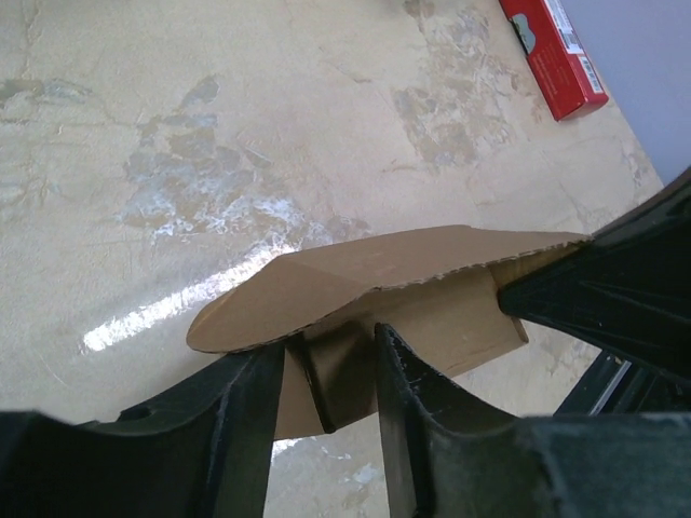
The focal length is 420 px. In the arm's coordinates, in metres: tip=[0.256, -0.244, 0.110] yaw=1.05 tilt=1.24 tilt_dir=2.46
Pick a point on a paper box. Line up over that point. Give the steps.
Paper box: pixel (428, 304)
Going straight down, the gripper lands at: (329, 331)
Error right in the image ≈ 0.043 m
Error up in the image ≈ 0.015 m
Image right, in the arm's axes = (cos(yaw), sin(yaw)) = (cos(1.05), sin(1.05)) = (0.498, 0.867)
Image up, in the arm's axes = (-sin(yaw), cos(yaw)) = (-0.867, 0.498)
Move = error right · image right + error up · image up = 0.043 · (0.498, 0.867) + 0.015 · (-0.867, 0.498) = (0.008, 0.045) m
Goal = tip + move = (0.256, -0.244) + (0.008, 0.045) = (0.264, -0.199) m
Distance to move = √(0.008² + 0.045²) = 0.046 m
Lined up to begin with (within 0.02 m)? 0.046 ≥ 0.02, so no
